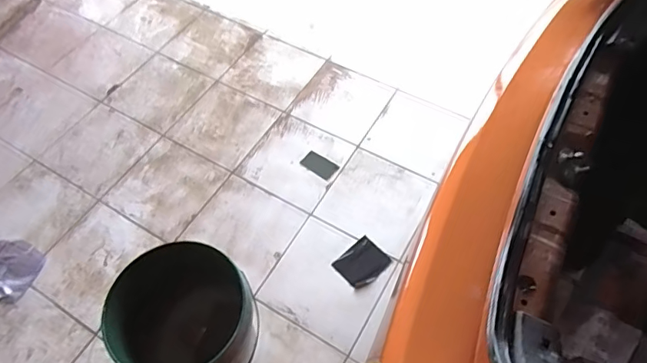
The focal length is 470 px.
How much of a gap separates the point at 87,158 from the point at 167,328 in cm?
77.2

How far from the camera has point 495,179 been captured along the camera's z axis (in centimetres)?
71.1

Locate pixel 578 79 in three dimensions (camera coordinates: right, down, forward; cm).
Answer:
(41.5, -16.7, 77.0)

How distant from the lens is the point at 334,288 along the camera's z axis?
4.371ft

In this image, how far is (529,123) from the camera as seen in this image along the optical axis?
2.515 feet

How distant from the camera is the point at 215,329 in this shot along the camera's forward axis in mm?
1123

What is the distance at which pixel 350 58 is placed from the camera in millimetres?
1824

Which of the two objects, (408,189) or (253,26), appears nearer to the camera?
(408,189)

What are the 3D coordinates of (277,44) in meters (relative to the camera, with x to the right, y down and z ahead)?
(-0.185, -0.546, 1.860)

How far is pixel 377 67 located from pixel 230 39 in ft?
1.955

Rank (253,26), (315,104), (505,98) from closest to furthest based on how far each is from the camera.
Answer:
(505,98)
(315,104)
(253,26)

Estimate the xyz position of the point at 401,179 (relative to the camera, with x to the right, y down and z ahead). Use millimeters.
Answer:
(247, -5, 1503)

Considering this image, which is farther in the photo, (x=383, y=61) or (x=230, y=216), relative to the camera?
(x=383, y=61)

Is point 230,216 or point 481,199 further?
point 230,216

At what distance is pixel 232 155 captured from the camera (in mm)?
1575

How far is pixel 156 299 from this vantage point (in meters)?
1.064

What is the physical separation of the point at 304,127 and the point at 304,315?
651mm

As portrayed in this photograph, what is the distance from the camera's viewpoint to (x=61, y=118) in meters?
1.673

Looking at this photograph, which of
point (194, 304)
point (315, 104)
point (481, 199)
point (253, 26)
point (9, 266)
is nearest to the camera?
point (481, 199)

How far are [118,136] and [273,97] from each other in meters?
0.554

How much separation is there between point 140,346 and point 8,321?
51.2 centimetres

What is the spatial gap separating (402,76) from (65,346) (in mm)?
1381

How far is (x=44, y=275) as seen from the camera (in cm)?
135.5
